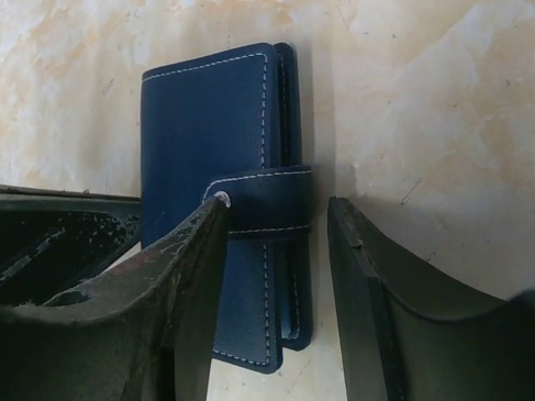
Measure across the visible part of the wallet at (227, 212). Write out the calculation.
Real size ≈ 10.4 cm
Endpoints: (223, 52), (232, 363)
Size in the image = √((232 − 223)² + (363 − 52)²) = 311 px
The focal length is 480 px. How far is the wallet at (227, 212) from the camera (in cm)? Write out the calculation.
Depth = focal length × real size / size in the image = 480 × 10.4 / 311 = 16.1 cm
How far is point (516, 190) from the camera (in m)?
0.121
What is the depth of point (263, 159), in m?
0.152
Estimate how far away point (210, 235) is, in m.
0.116
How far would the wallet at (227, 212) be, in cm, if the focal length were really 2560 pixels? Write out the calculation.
Depth = focal length × real size / size in the image = 2560 × 10.4 / 311 = 85.6 cm
